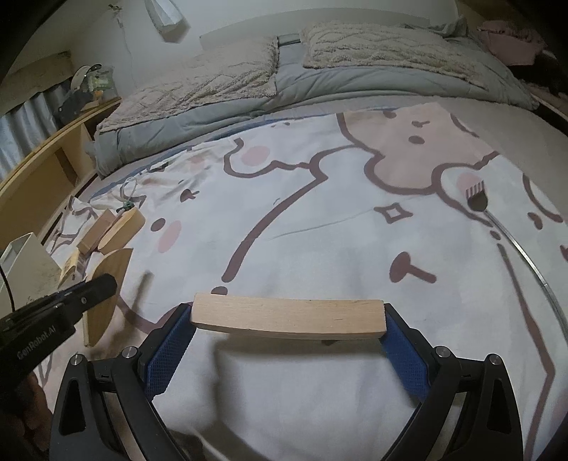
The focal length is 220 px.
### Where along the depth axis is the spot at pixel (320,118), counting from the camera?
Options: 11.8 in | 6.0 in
11.8 in

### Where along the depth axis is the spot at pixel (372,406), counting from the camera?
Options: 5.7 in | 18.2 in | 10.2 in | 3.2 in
3.2 in

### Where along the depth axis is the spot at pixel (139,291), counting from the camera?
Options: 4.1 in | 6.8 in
6.8 in

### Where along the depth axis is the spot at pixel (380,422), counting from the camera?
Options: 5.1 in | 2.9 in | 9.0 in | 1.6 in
2.9 in

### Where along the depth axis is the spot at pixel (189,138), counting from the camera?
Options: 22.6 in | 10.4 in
22.6 in

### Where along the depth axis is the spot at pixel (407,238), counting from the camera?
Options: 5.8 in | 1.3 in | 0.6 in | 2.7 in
5.8 in

